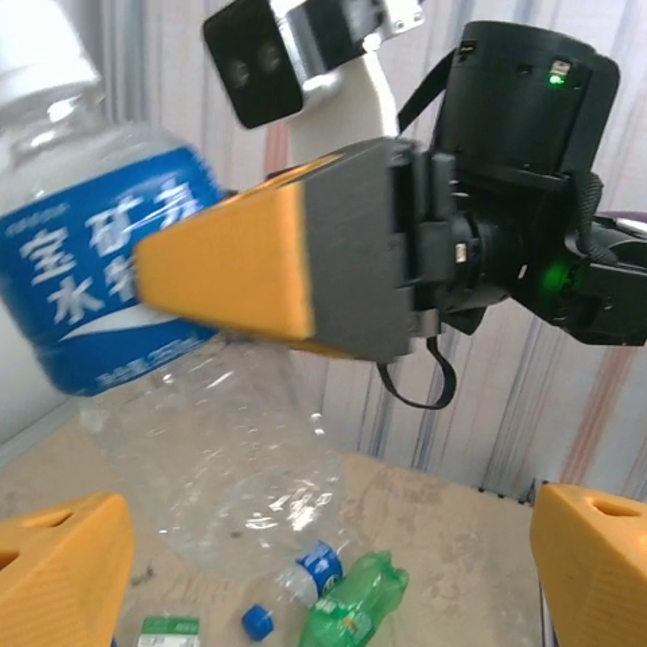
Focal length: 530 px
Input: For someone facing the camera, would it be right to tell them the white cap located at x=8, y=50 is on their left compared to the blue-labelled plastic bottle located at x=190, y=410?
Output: No
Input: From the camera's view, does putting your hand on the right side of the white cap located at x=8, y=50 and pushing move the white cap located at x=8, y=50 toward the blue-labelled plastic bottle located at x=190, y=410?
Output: No
